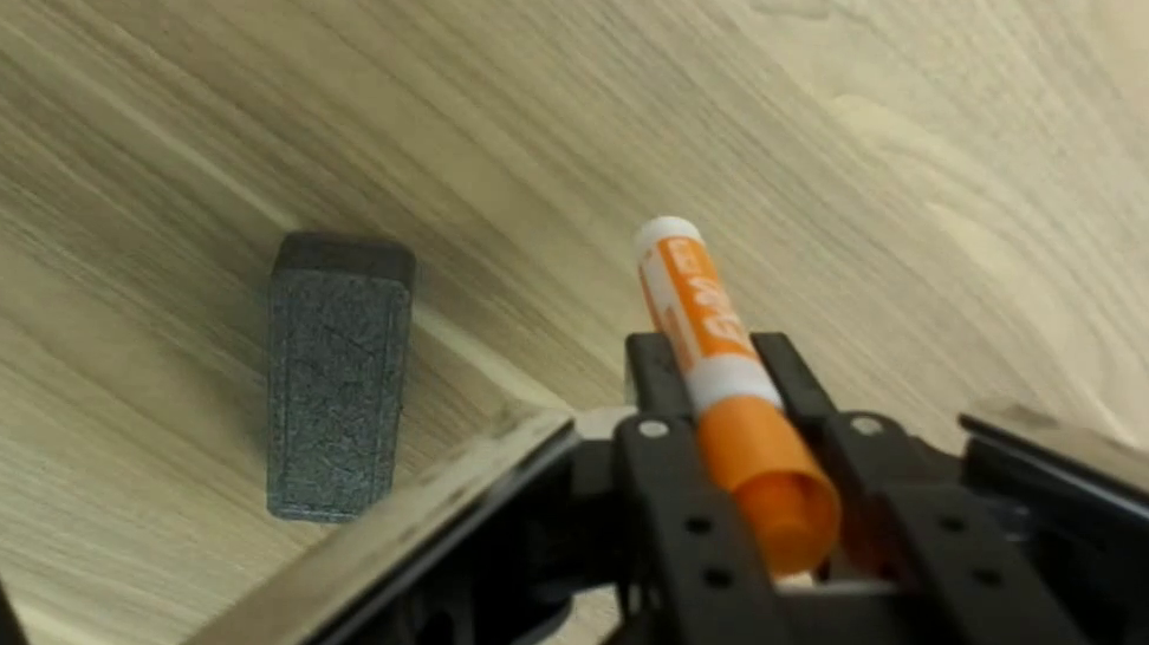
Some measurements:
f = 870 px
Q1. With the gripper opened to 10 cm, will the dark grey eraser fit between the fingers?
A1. yep

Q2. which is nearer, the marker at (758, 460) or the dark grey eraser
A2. the marker

